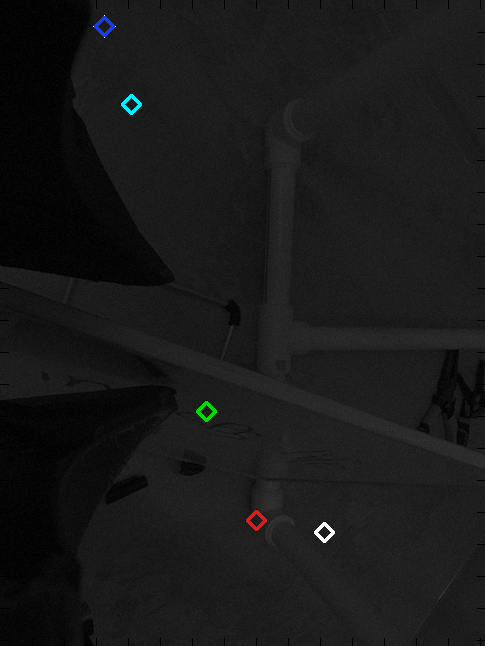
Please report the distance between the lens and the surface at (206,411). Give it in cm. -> The camera is 17.8cm from the surface at (206,411).
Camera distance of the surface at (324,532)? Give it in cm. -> The camera is 49.3cm from the surface at (324,532).
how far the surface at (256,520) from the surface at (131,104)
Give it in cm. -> Best guess: 39.9cm.
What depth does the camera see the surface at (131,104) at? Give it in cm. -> Close to 37.6cm.
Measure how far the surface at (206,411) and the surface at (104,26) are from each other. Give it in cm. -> Roughly 34.1cm in a straight line.
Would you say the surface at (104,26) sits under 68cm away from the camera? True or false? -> True
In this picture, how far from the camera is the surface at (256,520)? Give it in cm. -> It's about 42.5cm away.
